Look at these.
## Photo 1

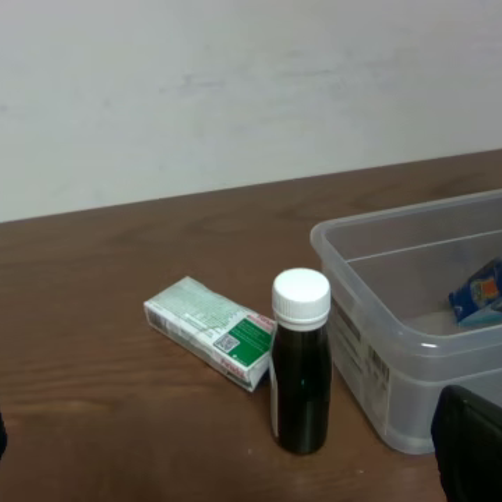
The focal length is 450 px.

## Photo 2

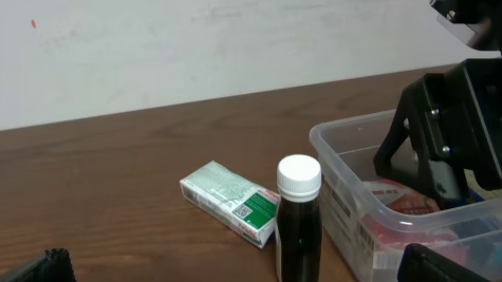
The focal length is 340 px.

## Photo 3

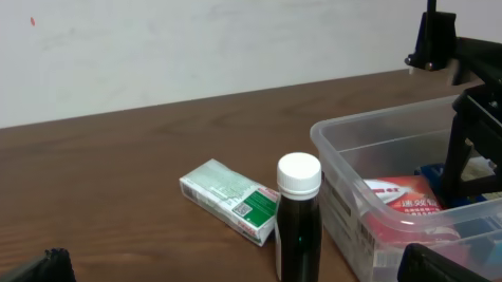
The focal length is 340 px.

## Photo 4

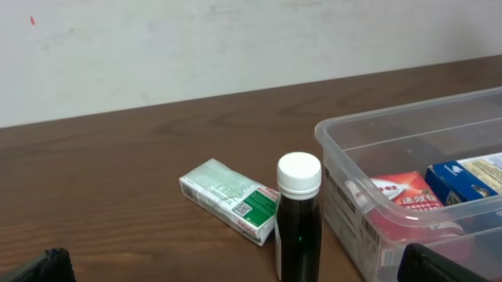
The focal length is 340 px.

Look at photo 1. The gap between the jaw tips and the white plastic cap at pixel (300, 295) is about 14 cm.
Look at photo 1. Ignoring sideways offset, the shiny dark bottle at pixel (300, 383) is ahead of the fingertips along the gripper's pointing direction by 12 cm.
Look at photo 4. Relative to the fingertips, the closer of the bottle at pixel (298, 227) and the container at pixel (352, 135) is the bottle.
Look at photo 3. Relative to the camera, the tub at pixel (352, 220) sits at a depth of 26 cm.
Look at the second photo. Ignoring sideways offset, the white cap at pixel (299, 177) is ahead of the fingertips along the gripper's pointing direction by 12 cm.
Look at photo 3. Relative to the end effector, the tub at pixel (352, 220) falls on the right.
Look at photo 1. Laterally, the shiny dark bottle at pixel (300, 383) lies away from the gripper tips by 5 cm to the right.
